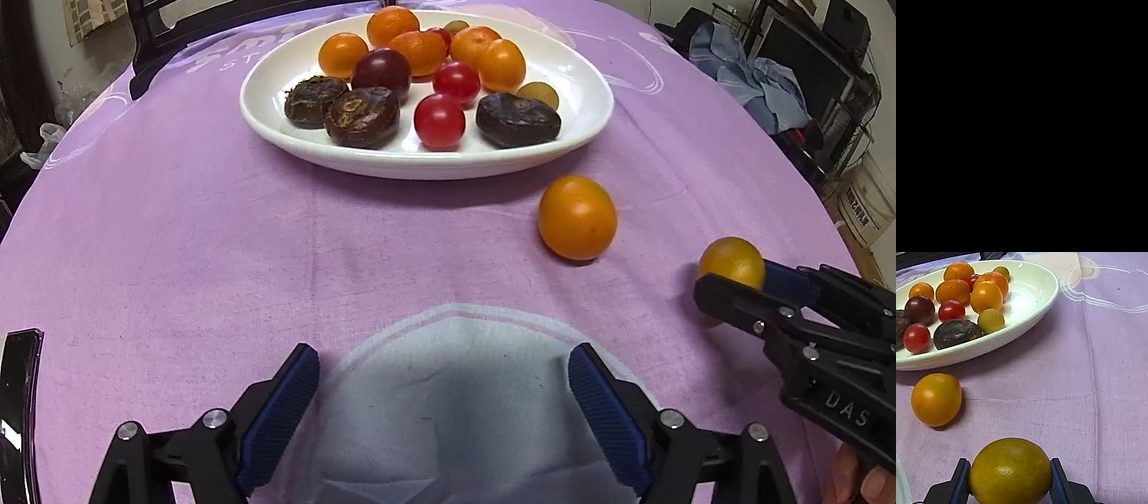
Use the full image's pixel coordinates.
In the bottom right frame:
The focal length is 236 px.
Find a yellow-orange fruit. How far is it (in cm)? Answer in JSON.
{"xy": [1009, 476], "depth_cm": 9.9}
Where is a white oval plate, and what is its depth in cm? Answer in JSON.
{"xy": [1032, 298], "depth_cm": 26.3}
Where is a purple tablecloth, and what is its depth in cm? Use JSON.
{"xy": [1142, 393], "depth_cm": 15.8}
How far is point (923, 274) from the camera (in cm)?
41.5
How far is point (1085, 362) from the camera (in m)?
0.19
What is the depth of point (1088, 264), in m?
0.31
